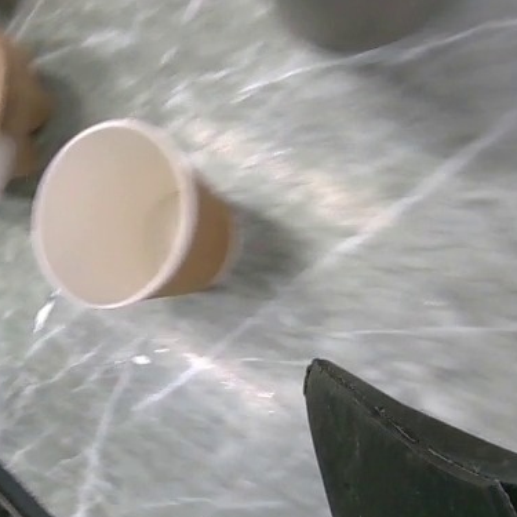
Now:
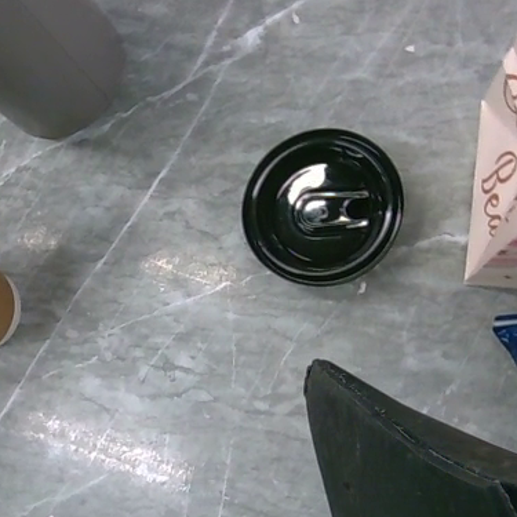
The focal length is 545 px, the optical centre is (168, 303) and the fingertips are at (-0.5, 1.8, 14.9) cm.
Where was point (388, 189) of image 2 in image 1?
out of view
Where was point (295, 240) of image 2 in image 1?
out of view
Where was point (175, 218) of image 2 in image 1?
[482, 212]
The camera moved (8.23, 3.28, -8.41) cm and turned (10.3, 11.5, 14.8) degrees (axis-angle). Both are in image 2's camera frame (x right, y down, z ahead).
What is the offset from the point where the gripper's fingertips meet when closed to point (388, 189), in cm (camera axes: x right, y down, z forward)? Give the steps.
Same point in image 1: out of view, so can't triangulate
Estimated depth ≈ 29.5 cm
Right of the camera = (x - centre x) * depth / focal length = (388 - 168) * 29.5 / 545 = 11.9 cm
Down from the camera = (y - centre y) * depth / focal length = (189 - 303) * 29.5 / 545 = -6.2 cm
Offset = (right, down, depth) - fingertips = (11.9, -6.2, 29.5) - (-0.5, 1.8, 14.9) = (12.4, -8.0, 14.6) cm
Is that point where the fingertips would close? no
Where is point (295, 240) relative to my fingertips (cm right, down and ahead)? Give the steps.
Same point in image 1: out of view, so can't triangulate
Estimated depth ≈ 32.6 cm
Right of the camera = (x - centre x) * depth / focal length = (295 - 168) * 32.6 / 545 = 7.6 cm
Down from the camera = (y - centre y) * depth / focal length = (240 - 303) * 32.6 / 545 = -3.8 cm
Offset = (right, down, depth) - fingertips = (7.6, -3.8, 32.6) - (-0.5, 1.8, 14.9) = (8.1, -5.6, 17.7) cm
Is that point where the fingertips would close? no
